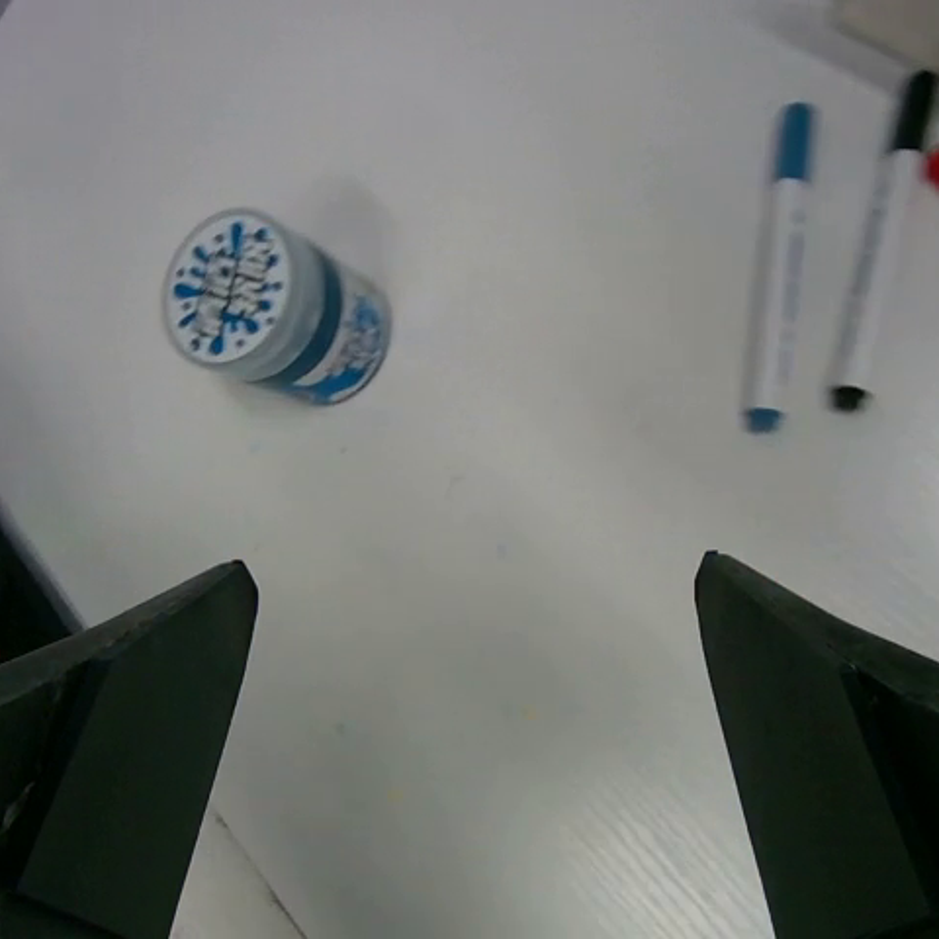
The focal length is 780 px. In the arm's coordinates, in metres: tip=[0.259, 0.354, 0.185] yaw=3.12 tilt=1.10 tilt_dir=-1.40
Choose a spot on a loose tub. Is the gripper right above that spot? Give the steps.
Loose tub: pixel (272, 304)
Spot straight below the gripper: (634, 598)
Error right in the image ~ -0.112 m
Error up in the image ~ 0.106 m
Image right, in the arm's axes = (cos(yaw), sin(yaw)) = (cos(3.12), sin(3.12)) = (-1.000, 0.022)
Image up, in the arm's axes = (-sin(yaw), cos(yaw)) = (-0.022, -1.000)
Move = error right * image right + error up * image up = -0.112 * (-1.000, 0.022) + 0.106 * (-0.022, -1.000) = (0.110, -0.108) m
Goal = tip + move = (0.259, 0.354) + (0.110, -0.108) = (0.369, 0.246) m
Length of the move = sqrt(0.110**2 + (-0.108)**2) = 0.154 m
Lined up (within 0.02 m)? 0.154 >= 0.02, so no
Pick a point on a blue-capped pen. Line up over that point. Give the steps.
Blue-capped pen: pixel (777, 265)
Spot straight below the gripper: (634, 598)
Error right in the image ~ 0.060 m
Error up in the image ~ 0.119 m
Image right, in the arm's axes = (cos(yaw), sin(yaw)) = (cos(3.12), sin(3.12)) = (-1.000, 0.022)
Image up, in the arm's axes = (-sin(yaw), cos(yaw)) = (-0.022, -1.000)
Move = error right * image right + error up * image up = 0.060 * (-1.000, 0.022) + 0.119 * (-0.022, -1.000) = (-0.063, -0.118) m
Goal = tip + move = (0.259, 0.354) + (-0.063, -0.118) = (0.196, 0.236) m
Length of the move = sqrt((-0.063)**2 + (-0.118)**2) = 0.134 m
Lined up before moving (within 0.02 m)? 0.134 >= 0.02, so no
